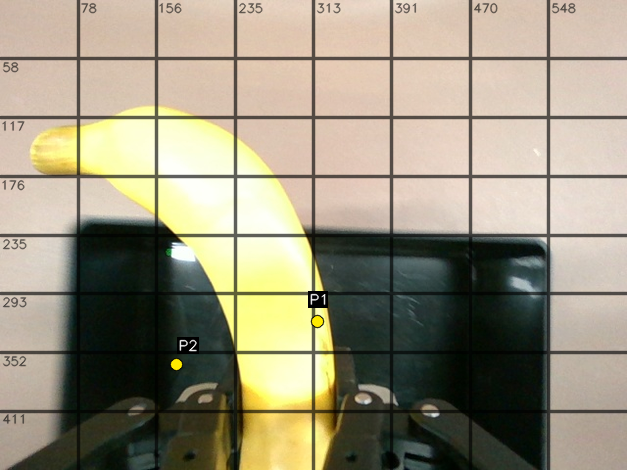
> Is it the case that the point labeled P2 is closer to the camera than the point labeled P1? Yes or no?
No
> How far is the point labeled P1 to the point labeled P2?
266 mm
